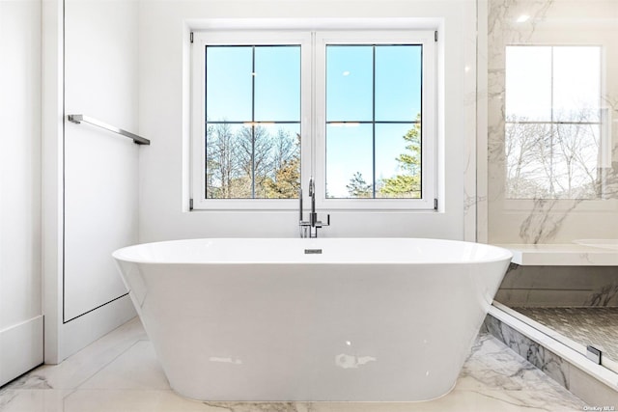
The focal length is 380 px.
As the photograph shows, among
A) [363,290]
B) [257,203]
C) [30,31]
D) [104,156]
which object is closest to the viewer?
[363,290]

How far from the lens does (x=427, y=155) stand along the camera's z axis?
2420mm

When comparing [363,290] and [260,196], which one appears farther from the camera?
[260,196]

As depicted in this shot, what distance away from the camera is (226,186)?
8.17 feet

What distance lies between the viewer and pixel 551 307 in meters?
1.86

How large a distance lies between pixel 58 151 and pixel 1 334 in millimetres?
758

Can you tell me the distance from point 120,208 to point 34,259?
578 mm

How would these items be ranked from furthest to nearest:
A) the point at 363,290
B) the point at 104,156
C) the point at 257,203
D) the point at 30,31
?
the point at 257,203
the point at 104,156
the point at 30,31
the point at 363,290

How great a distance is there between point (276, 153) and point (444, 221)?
1.13 m

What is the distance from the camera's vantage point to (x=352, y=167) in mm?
2461

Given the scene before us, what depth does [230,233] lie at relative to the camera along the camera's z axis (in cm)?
231

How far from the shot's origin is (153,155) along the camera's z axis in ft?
7.64

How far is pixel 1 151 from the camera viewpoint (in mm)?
1423

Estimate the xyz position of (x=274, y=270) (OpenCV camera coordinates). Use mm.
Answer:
(-107, 202, 1181)

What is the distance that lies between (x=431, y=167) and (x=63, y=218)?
2031 millimetres

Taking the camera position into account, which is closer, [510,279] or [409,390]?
[409,390]

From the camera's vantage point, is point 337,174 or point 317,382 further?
point 337,174

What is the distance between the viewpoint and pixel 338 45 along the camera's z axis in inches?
96.8

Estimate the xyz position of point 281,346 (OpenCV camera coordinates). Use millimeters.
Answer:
(-93, 476, 1279)

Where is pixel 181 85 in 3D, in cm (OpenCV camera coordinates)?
(-79, -74, 232)

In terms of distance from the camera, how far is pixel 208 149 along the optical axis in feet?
8.20

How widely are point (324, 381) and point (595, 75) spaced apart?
1.78 meters

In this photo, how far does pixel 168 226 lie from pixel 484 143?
6.30ft
